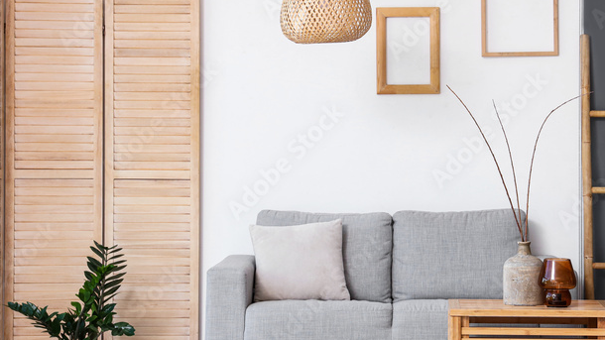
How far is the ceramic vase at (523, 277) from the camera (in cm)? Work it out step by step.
Opposite edges: (523, 241), (522, 305)
Actual span: about 25.6 cm
Span in pixels = sqrt((523 - 522)^2 + (305 - 241)^2) = 64 px
Focal length: about 810 px
Depth = focal length * actual span / span in pixels = 810 * 25.6 / 64 = 324.0 cm
